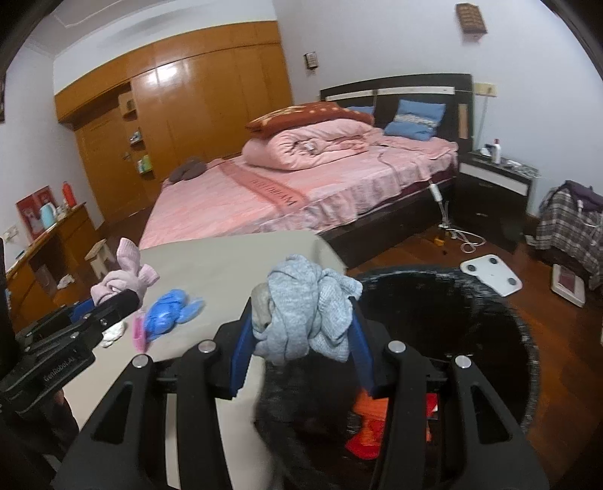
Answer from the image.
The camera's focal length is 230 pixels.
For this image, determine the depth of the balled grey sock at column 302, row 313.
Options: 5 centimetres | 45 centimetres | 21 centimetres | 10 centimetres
10 centimetres
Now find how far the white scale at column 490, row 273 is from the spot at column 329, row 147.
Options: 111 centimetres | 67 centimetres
111 centimetres
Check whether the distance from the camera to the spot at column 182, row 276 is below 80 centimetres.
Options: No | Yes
Yes
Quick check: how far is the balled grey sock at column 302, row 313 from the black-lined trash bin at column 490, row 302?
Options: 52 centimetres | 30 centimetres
30 centimetres
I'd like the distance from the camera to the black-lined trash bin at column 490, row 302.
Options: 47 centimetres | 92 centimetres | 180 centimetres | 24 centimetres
24 centimetres
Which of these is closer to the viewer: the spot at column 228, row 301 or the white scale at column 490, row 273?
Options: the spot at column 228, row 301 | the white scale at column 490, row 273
the spot at column 228, row 301
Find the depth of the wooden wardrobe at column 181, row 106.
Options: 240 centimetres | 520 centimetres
240 centimetres
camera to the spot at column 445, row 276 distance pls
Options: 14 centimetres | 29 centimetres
29 centimetres
